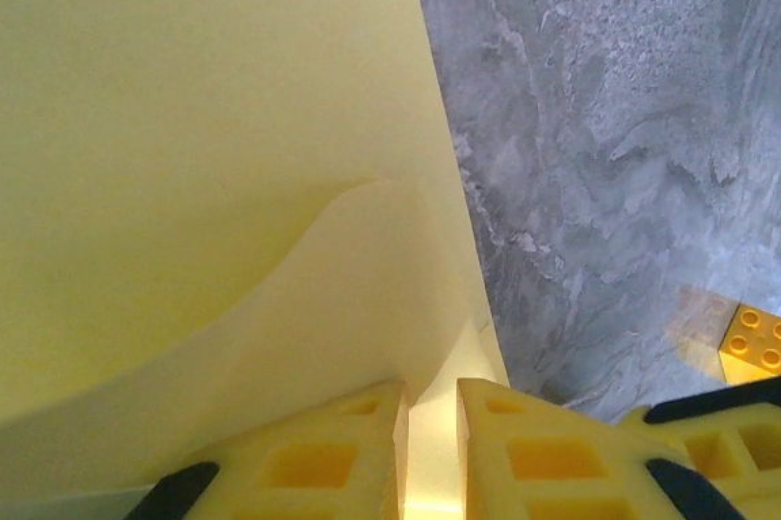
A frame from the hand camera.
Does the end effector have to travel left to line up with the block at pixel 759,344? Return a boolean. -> false
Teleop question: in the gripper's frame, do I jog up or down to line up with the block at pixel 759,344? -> down
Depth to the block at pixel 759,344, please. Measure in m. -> 0.287
